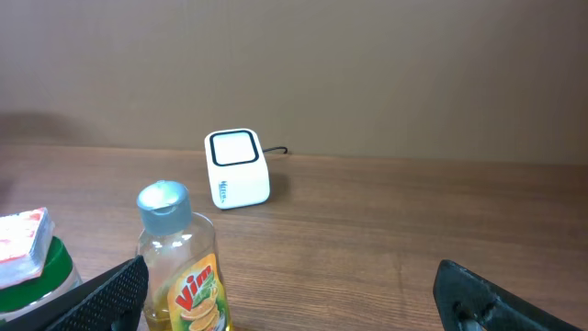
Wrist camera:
**Question:** Quick check: width of the white barcode scanner? [mm] Just the number.
**Answer:** 87

